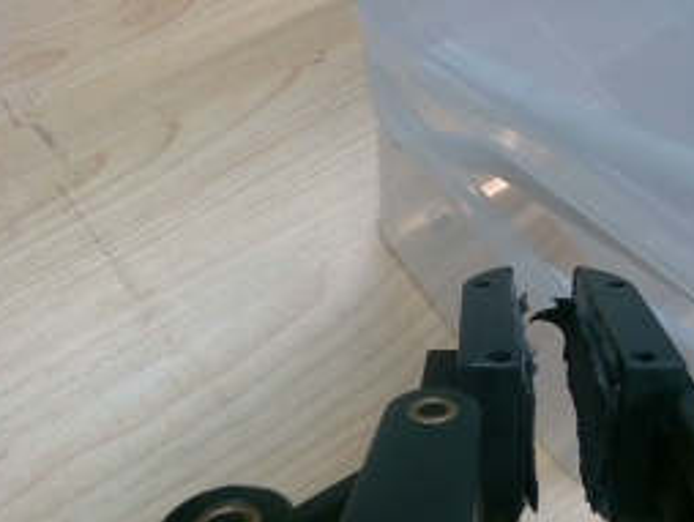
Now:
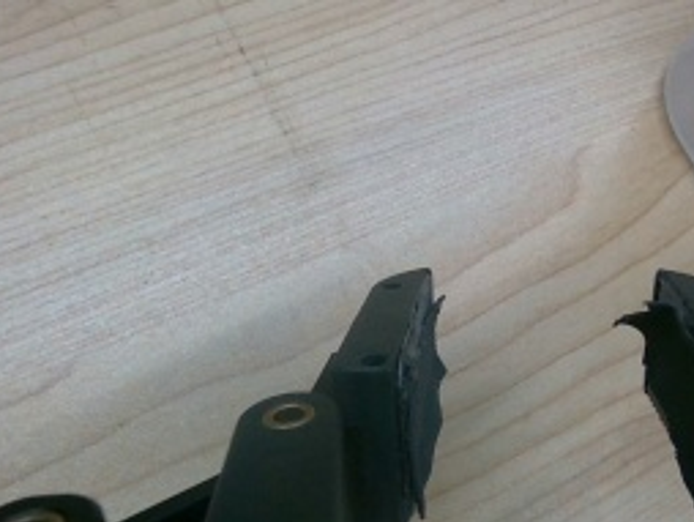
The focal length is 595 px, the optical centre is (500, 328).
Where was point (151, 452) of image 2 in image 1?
[60, 493]
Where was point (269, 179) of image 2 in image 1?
[120, 318]
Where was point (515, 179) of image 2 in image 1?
[281, 290]
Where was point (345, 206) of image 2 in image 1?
[170, 327]
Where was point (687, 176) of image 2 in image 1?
[398, 269]
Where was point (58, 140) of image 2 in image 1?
out of view
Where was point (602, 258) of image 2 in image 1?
[342, 331]
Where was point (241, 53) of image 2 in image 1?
[96, 242]
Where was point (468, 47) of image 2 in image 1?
[245, 211]
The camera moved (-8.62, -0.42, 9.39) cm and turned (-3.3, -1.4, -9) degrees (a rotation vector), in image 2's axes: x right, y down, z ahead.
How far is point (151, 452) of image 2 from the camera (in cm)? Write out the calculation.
In image 1: (60, 493)
Lens distortion: small
With the camera's turn undone = (60, 493) rotated by (3.3, 1.4, 9) degrees = (70, 387)
Shift in x = 70 − 151 = -81 px
Pixels from centre = 70 − 500 = -430 px
Depth = (focal length × move right − pixels from centre × move ahead) ÷ shift = (595 × (-8.62) − (-430) × 9.39) ÷ (-81) = (-5128.9 − (-4037.7)) ÷ (-81) = -1091.2 ÷ (-81) = 13.5 cm
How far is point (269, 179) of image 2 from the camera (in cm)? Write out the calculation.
In image 1: (120, 318)
Lens distortion: small
With the camera's turn undone = (120, 318) rotated by (3.3, 1.4, 9) degrees = (147, 226)
Shift in x = 147 − 269 = -122 px
Pixels from centre = 147 − 500 = -353 px
Depth = (focal length × move right − pixels from centre × move ahead) ÷ shift = (595 × (-8.62) − (-353) × 9.39) ÷ (-122) = (-5128.9 − (-3314.67)) ÷ (-122) = -1814.23 ÷ (-122) = 14.9 cm
